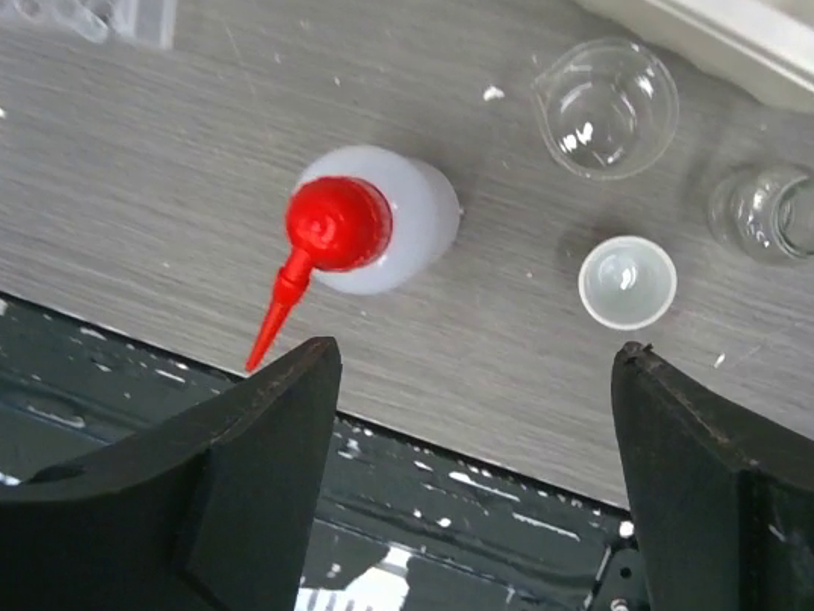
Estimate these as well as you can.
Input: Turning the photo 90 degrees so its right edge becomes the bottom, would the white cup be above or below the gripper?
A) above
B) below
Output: B)
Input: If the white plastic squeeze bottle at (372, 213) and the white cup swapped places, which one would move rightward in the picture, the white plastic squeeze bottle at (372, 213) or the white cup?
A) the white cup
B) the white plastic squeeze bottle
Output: B)
